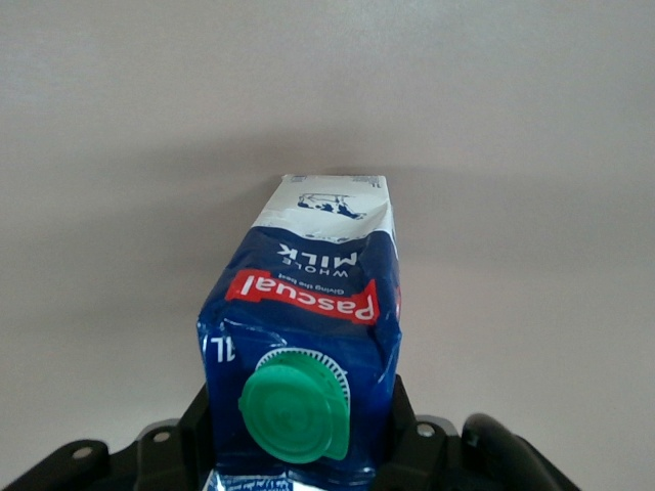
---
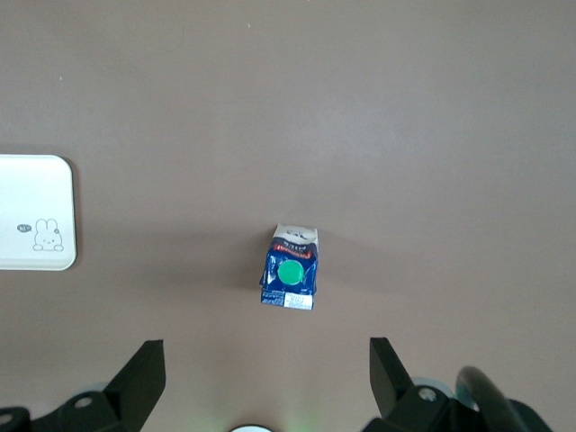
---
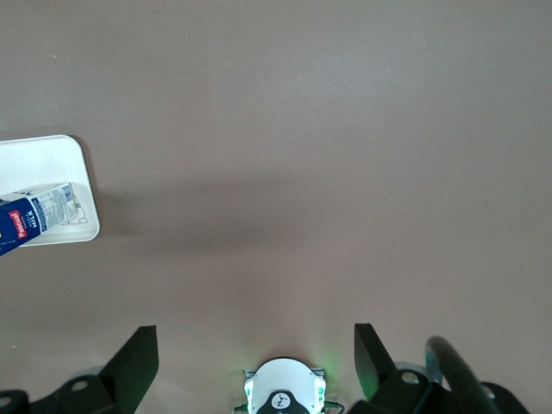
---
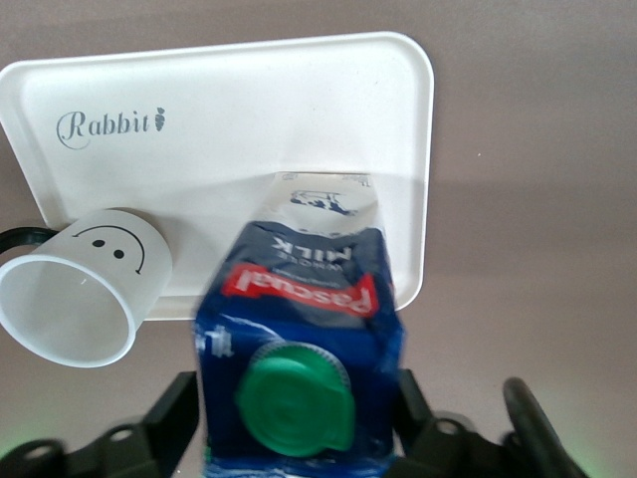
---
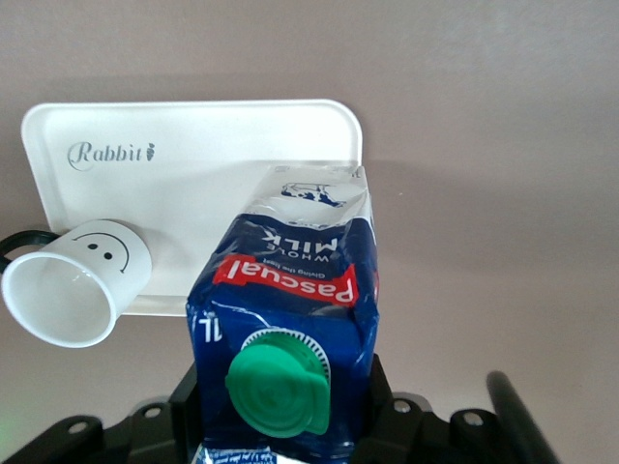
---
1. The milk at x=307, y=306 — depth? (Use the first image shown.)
4.8in
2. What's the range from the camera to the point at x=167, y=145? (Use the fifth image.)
13.5in
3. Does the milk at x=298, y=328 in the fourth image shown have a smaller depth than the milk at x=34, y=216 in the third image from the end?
yes
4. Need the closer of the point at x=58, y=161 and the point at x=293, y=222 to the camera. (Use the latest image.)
the point at x=293, y=222
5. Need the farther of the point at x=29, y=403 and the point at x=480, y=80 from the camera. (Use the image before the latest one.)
the point at x=29, y=403
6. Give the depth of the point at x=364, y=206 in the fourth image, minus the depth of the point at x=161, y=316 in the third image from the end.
-20.1in
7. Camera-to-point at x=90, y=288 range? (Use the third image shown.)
29.1in
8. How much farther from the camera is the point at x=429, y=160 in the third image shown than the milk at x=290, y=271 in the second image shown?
6.6in
